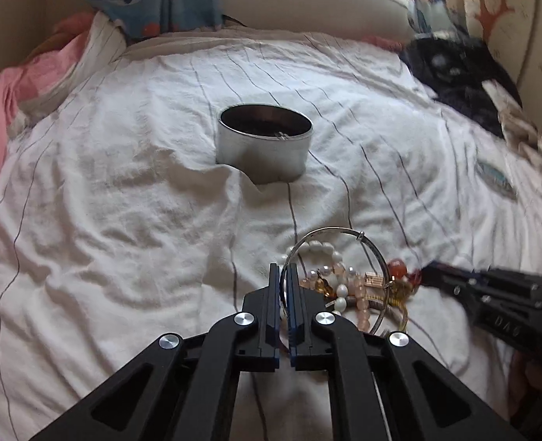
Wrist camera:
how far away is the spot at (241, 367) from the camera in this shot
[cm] 7 centimetres from the camera.
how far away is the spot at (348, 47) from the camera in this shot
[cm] 76 centimetres from the camera.
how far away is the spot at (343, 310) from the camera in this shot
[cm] 14 centimetres from the camera.
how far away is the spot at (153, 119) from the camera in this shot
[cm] 24 centimetres from the camera.
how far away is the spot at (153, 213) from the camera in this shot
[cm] 17 centimetres from the camera.
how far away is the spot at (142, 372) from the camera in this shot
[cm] 5 centimetres from the camera.
